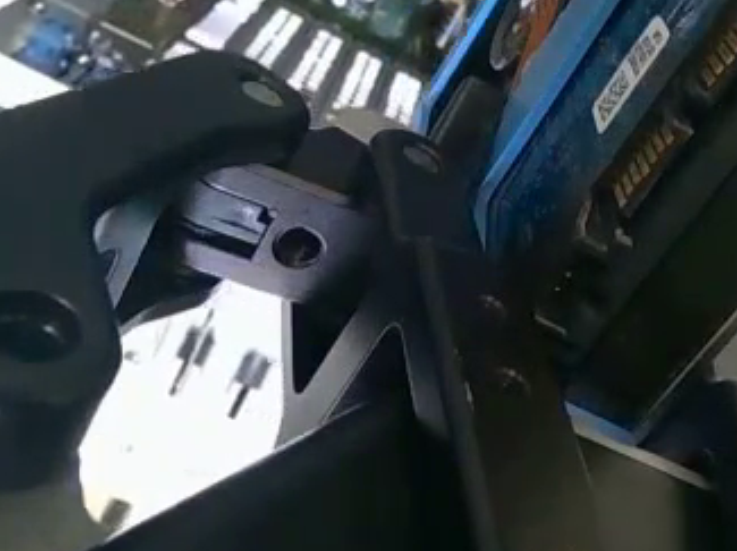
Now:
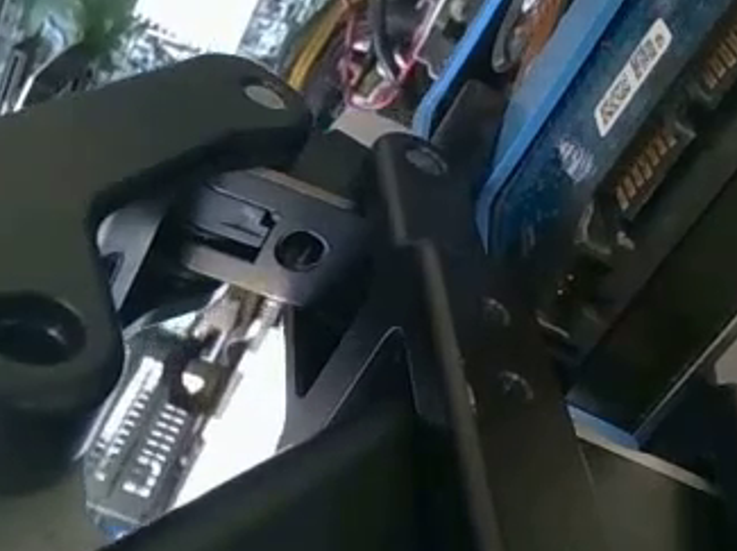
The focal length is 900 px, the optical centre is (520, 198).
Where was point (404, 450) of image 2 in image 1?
on the gripper
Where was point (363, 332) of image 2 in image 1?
on the gripper
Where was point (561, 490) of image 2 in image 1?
on the gripper
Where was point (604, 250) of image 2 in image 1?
moved
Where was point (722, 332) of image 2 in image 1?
on the gripper
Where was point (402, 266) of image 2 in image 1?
on the gripper
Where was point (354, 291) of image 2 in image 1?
on the gripper
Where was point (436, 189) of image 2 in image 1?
on the gripper
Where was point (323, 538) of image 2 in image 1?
on the gripper
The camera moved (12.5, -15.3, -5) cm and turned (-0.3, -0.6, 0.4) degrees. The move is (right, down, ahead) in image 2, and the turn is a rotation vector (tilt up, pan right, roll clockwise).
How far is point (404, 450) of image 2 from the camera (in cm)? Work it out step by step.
In image 1: it moves with the camera, so can't triangulate
Depth by eye ≈ 7.8 cm
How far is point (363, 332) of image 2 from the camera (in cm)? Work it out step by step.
In image 1: it moves with the camera, so can't triangulate
Depth by eye ≈ 9.6 cm
